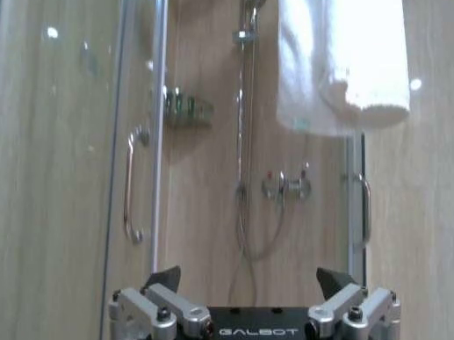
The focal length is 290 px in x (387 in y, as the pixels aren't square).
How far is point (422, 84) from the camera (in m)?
1.051
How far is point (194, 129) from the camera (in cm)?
131.8
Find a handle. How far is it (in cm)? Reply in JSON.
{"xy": [140, 134], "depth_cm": 48.9}
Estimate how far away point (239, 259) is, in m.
1.174
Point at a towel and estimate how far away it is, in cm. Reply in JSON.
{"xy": [343, 82], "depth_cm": 46.4}
